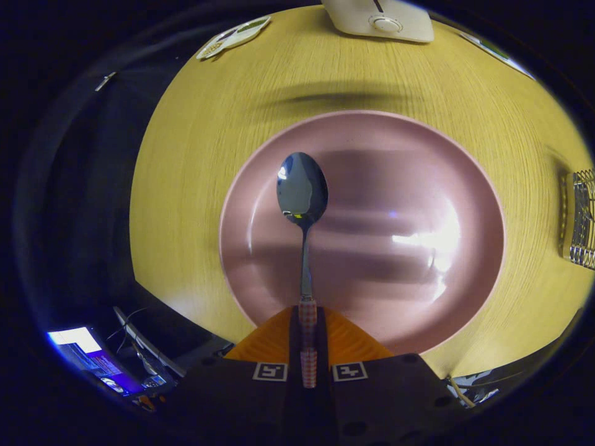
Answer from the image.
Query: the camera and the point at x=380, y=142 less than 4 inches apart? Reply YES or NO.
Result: NO.
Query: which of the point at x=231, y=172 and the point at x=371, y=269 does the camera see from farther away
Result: The point at x=231, y=172.
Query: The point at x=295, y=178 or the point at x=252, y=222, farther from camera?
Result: The point at x=252, y=222.
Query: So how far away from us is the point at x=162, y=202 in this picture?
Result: About 9.8 inches.
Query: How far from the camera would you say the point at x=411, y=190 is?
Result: About 4.8 inches.
